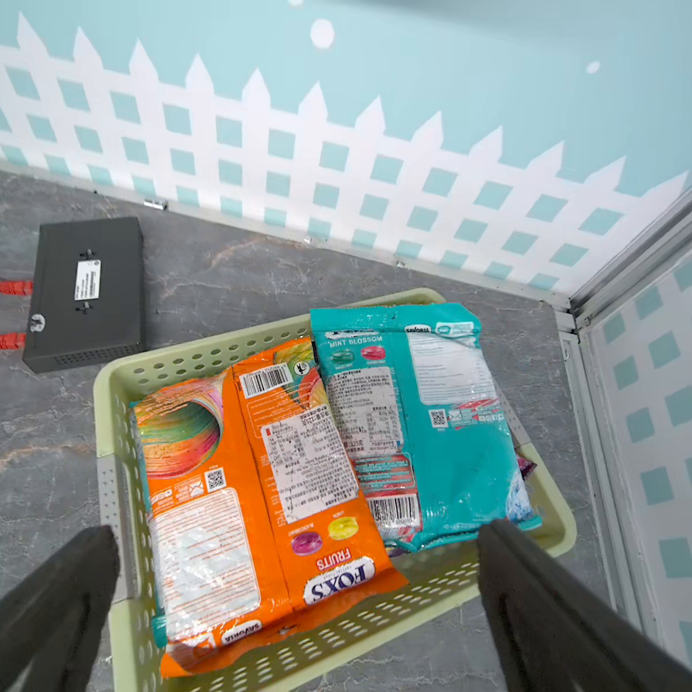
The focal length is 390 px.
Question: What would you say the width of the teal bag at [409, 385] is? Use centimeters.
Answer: 11.4

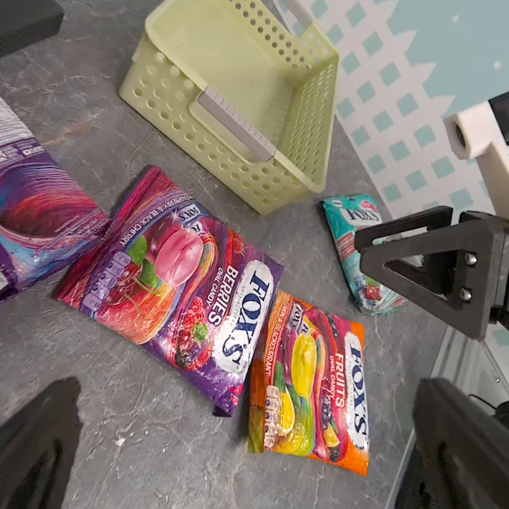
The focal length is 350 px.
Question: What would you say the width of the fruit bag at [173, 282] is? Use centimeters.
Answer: 14.5

